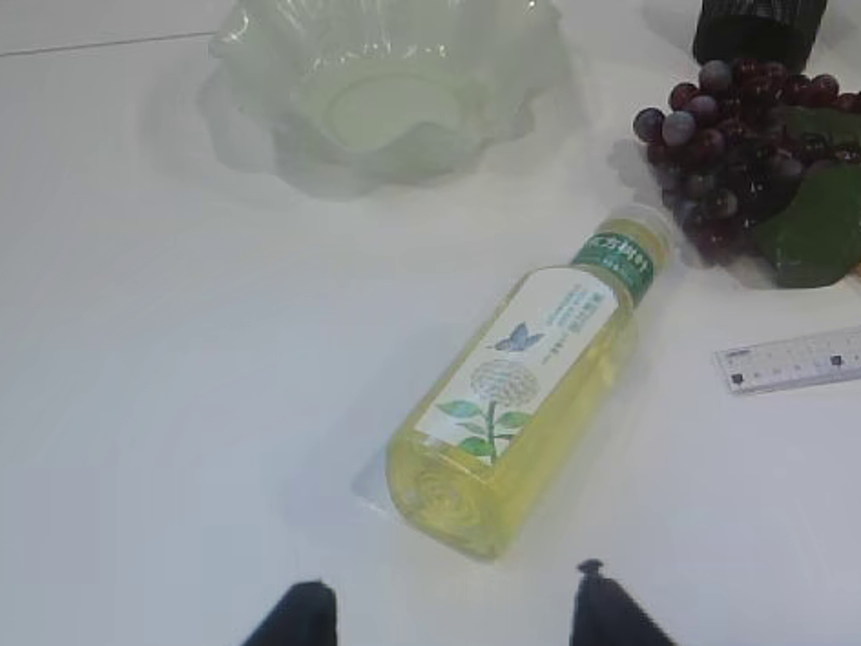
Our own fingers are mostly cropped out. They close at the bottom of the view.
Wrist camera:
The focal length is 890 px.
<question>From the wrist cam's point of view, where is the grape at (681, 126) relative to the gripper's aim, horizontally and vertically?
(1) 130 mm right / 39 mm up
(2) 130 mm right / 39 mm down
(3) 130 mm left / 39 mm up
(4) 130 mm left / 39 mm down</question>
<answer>(1) 130 mm right / 39 mm up</answer>
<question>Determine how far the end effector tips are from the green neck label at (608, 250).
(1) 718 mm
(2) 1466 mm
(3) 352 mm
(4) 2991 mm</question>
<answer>(3) 352 mm</answer>
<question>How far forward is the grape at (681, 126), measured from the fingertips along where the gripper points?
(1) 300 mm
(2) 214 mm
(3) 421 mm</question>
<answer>(3) 421 mm</answer>
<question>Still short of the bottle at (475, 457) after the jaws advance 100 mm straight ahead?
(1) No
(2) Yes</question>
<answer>(2) Yes</answer>
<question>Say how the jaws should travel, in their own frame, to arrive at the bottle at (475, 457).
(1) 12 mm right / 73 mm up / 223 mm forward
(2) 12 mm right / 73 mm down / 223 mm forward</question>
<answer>(2) 12 mm right / 73 mm down / 223 mm forward</answer>
